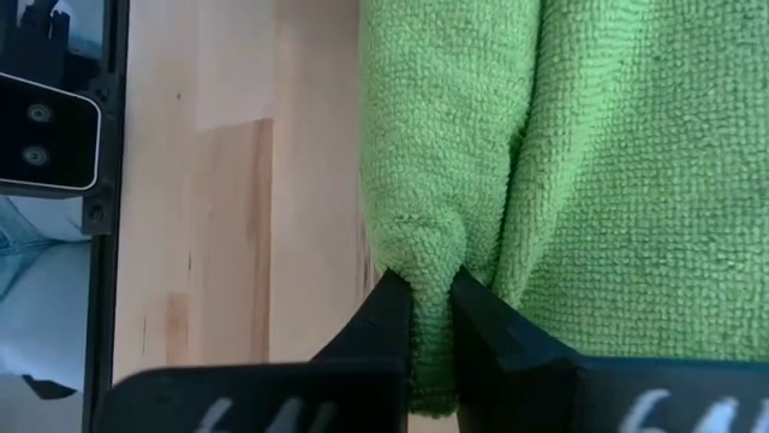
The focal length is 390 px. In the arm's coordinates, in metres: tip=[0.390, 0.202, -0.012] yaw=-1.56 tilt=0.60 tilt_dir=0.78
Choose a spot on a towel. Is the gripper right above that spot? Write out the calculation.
Towel: at (427, 245)
Spot straight below the gripper: (425, 283)
Offset right in the picture ≈ 0.003 m
Offset up in the picture ≈ 0.010 m
Picture right, in the arm's axes = (cos(yaw), sin(yaw)) = (cos(-1.56), sin(-1.56)) = (0.011, -1.000)
Picture up, in the arm's axes = (-sin(yaw), cos(yaw)) = (1.000, 0.011)
Move = offset right · picture right + offset up · picture up = 0.003 · (0.011, -1.000) + 0.010 · (1.000, 0.011) = (0.010, -0.003) m
New position = tip + move = (0.390, 0.202) + (0.010, -0.003) = (0.400, 0.199) m
Length of the move = √(0.010² + (-0.003)²) = 0.010 m
Lined up (within 0.02 m)? 0.010 < 0.02, so yes
